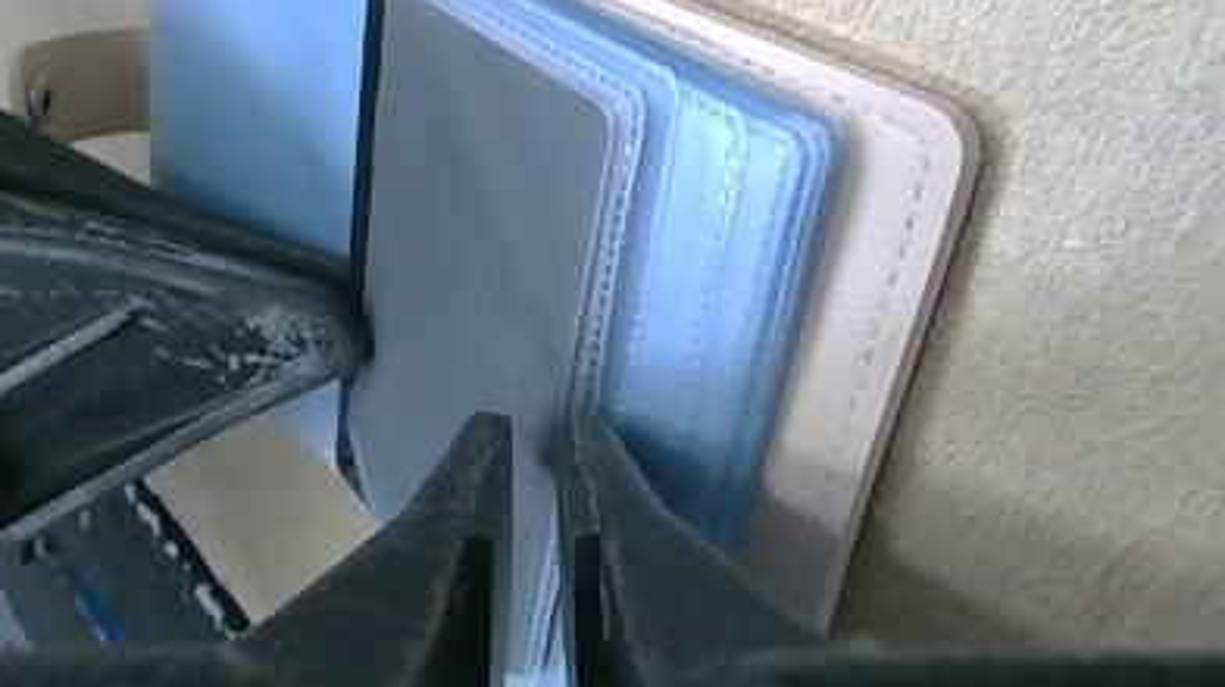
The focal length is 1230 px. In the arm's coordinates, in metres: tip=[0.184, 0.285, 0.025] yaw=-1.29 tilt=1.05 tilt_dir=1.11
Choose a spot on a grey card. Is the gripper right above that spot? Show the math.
Grey card: pixel (495, 157)
Spot straight below the gripper: (636, 408)
Gap right in the image ≈ -0.014 m
Gap up in the image ≈ 0.032 m
Image right, in the arm's axes = (cos(yaw), sin(yaw)) = (cos(-1.29), sin(-1.29)) = (0.277, -0.961)
Image up, in the arm's axes = (-sin(yaw), cos(yaw)) = (0.961, 0.277)
Move = gap right · image right + gap up · image up = -0.014 · (0.277, -0.961) + 0.032 · (0.961, 0.277) = (0.027, 0.022) m
New position = tip + move = (0.184, 0.285) + (0.027, 0.022) = (0.211, 0.307) m
Length of the move = √(0.027² + 0.022²) = 0.035 m
Lined up (within 0.02 m)? 0.035 ≥ 0.02, so no
